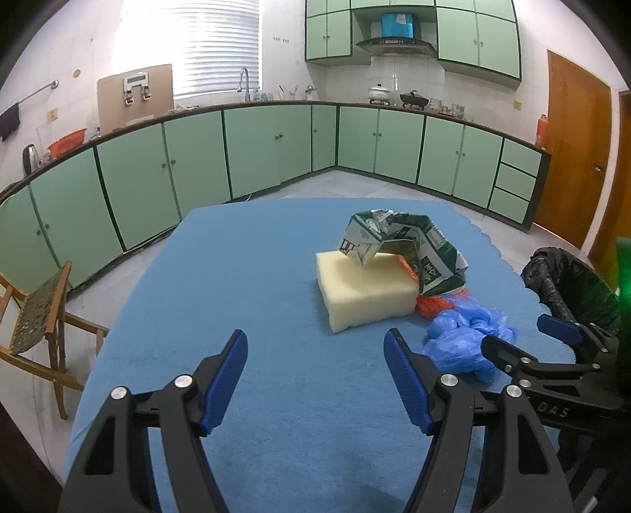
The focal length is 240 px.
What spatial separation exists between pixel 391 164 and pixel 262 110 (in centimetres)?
124.9

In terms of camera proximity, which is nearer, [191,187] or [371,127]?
[191,187]

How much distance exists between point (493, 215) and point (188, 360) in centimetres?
223.3

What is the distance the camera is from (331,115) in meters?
2.015

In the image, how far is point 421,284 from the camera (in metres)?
0.224

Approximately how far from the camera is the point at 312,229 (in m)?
0.369

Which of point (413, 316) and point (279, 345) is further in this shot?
point (413, 316)

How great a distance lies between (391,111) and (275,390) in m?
2.272

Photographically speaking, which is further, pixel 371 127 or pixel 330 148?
pixel 330 148

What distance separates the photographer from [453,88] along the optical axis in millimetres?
1571

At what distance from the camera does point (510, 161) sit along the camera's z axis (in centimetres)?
129.5

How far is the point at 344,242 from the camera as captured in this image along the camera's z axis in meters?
0.229

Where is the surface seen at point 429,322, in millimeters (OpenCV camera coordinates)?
(114, 54, 221)

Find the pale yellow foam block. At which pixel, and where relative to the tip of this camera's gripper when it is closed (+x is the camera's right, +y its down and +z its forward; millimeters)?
(365, 290), offset (44, -15, 81)

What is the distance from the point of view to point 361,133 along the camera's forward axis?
2.043 metres

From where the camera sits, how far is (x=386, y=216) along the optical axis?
0.196 m

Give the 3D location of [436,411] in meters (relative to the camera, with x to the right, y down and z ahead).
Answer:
(0.039, 0.045, 0.061)

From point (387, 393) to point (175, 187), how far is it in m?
1.505

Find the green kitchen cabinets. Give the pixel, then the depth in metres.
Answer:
(189, 158), 1.212 metres
